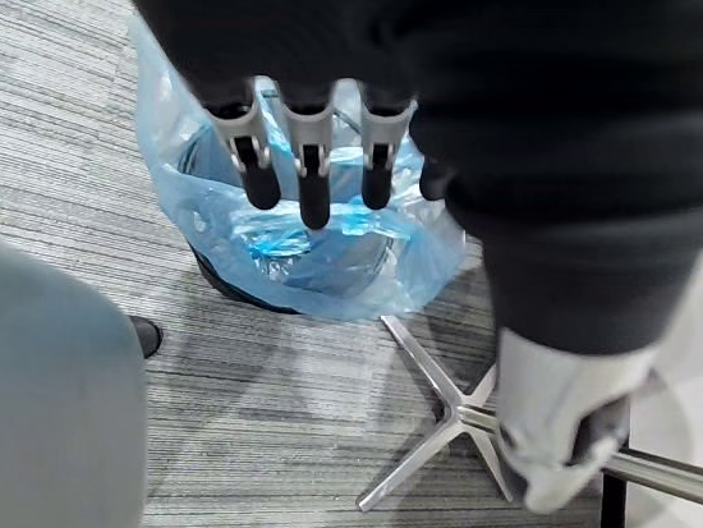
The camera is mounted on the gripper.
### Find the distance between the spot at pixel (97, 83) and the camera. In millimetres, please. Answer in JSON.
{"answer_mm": 526}

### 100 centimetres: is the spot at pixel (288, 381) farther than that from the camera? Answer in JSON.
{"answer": false}

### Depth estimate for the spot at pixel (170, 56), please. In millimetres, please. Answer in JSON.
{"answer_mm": 67}

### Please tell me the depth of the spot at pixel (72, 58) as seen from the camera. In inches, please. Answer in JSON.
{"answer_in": 20.4}

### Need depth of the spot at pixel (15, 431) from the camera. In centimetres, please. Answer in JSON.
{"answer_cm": 10.5}

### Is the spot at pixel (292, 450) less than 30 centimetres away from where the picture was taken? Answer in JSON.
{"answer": false}

